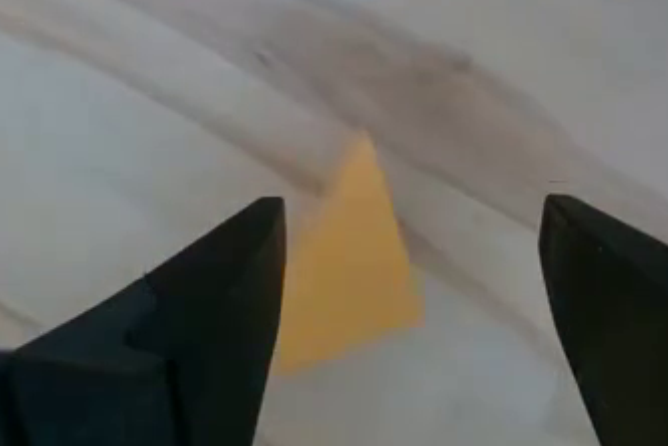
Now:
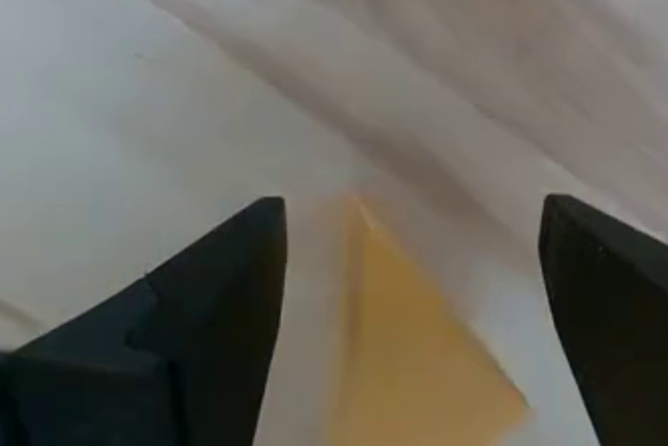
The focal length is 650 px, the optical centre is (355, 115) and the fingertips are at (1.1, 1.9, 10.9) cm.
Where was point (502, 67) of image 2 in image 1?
[424, 130]
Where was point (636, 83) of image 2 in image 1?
[527, 133]
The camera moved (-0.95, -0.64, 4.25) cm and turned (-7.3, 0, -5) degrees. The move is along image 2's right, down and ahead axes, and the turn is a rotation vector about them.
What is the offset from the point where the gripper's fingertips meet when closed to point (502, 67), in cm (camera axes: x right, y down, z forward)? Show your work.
Match in image 1: (424, 130)
Lens distortion: small
Corrected for the turn = (424, 130) rotated by (7.3, 0, 5) degrees = (426, 53)
Parallax in x = 426 - 502 = -76 px
Pixels from centre = 426 - 355 = 71 px
Depth = (focal length * move right - pixels from centre * move ahead) / parallax = (650 * (-0.95) - 71 * 4.25) / (-76) = (-617.5 - 301.75) / (-76) = -919.25 / (-76) = 12.1 cm
Right of the camera = (x - centre x) * depth / focal length = (502 - 355) * 12.1 / 650 = 2.7 cm
Down from the camera = (y - centre y) * depth / focal length = (67 - 115) * 12.1 / 650 = -0.9 cm
Offset = (right, down, depth) - fingertips = (2.7, -0.9, 12.1) - (1.1, 1.9, 10.9) = (1.6, -2.8, 1.2) cm
Would closing now pinch that exact spot? no
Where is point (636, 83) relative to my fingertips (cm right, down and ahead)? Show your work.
Match in image 1: (527, 133)
Lens distortion: small
Corrected for the turn = (527, 133) rotated by (7.3, 0, 5) degrees = (529, 65)
Parallax in x = 529 - 636 = -107 px
Pixels from centre = 529 - 355 = 174 px
Depth = (focal length * move right - pixels from centre * move ahead) / parallax = (650 * (-0.95) - 174 * 4.25) / (-107) = (-617.5 - 739.5) / (-107) = -1357 / (-107) = 12.7 cm
Right of the camera = (x - centre x) * depth / focal length = (636 - 355) * 12.7 / 650 = 5.5 cm
Down from the camera = (y - centre y) * depth / focal length = (83 - 115) * 12.7 / 650 = -0.6 cm
Offset = (right, down, depth) - fingertips = (5.5, -0.6, 12.7) - (1.1, 1.9, 10.9) = (4.4, -2.5, 1.8) cm
Would closing now pinch that exact spot? no
